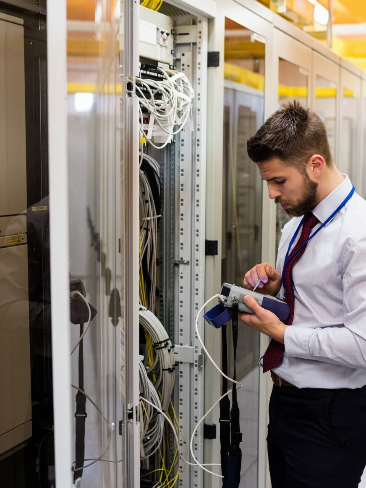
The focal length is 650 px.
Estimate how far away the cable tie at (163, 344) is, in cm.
208.6
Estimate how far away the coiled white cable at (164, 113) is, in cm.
192.5
